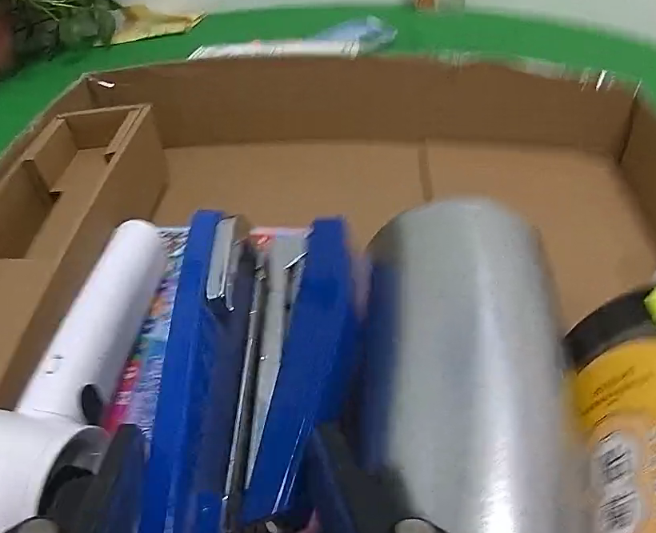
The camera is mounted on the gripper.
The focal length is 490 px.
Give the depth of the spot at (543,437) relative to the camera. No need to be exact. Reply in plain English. The spot at (543,437) appears at a camera distance of 11 centimeters.
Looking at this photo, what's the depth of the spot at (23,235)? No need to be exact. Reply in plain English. Measured from the camera, the spot at (23,235) is 25 centimeters away.
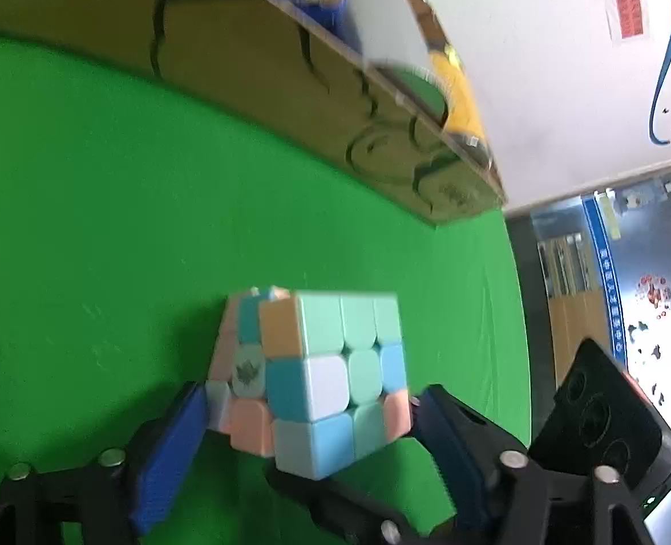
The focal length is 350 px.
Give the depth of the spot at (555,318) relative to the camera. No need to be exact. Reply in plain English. The spot at (555,318) appears at a camera distance of 201 centimeters.
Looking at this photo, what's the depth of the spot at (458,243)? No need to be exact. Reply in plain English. Measured from the camera, the spot at (458,243) is 38 centimeters away.
